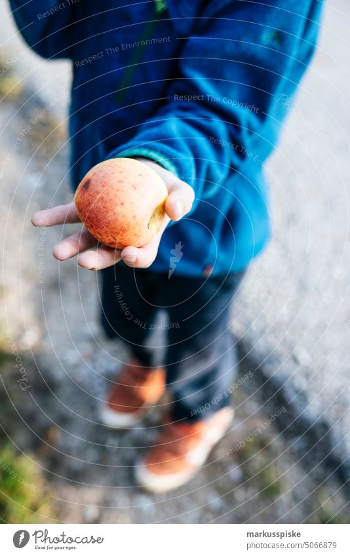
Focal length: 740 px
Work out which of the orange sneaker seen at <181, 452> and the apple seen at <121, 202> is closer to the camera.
the apple

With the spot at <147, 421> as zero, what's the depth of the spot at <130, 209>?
-29.7 cm

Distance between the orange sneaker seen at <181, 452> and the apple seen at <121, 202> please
37.9 cm

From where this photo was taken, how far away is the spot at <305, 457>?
85.9 cm

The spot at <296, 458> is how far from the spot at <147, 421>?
18.4 cm

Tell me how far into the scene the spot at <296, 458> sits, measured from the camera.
86.1 cm

